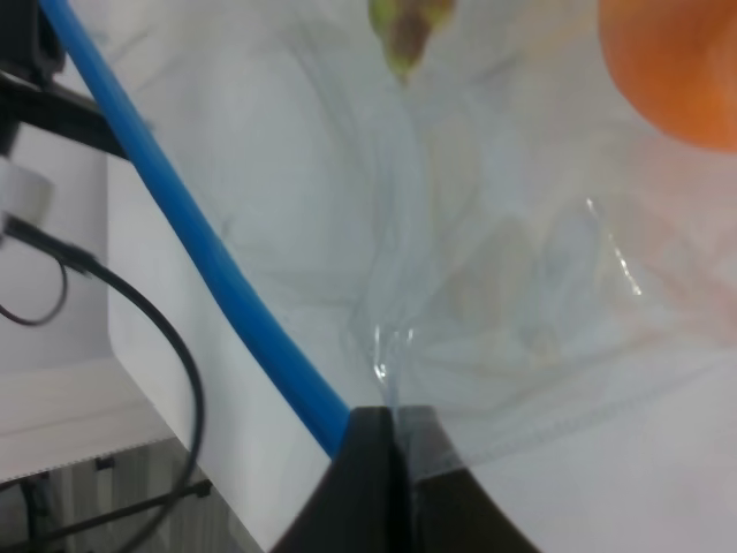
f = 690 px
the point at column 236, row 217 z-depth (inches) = 20.0
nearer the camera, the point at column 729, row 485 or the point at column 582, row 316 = point at column 729, row 485
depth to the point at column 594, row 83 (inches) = 10.7
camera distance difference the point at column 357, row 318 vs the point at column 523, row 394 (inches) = 3.7
